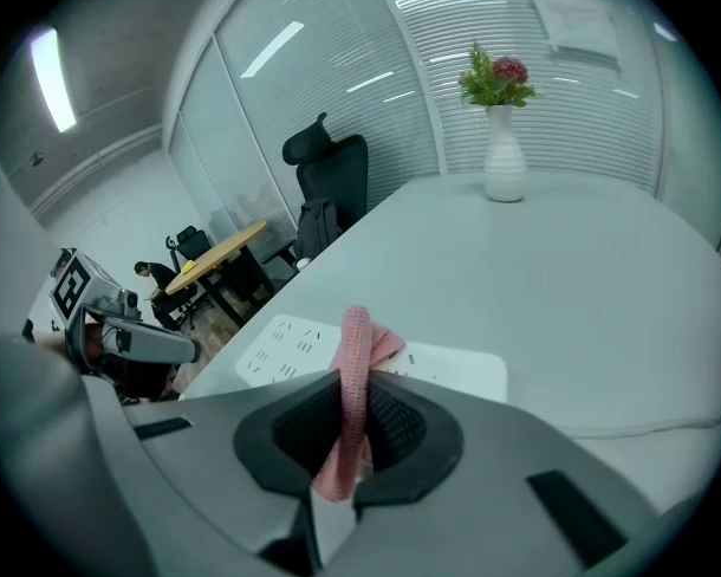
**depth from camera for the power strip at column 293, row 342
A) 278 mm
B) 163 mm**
B

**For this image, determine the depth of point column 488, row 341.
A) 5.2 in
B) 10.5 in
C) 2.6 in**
A

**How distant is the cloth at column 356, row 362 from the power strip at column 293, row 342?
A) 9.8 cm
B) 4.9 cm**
A

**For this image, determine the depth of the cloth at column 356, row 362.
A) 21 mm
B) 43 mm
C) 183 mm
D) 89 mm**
D

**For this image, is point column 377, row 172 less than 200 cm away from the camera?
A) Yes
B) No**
A

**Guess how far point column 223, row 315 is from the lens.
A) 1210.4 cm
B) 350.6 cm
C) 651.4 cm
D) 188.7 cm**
D

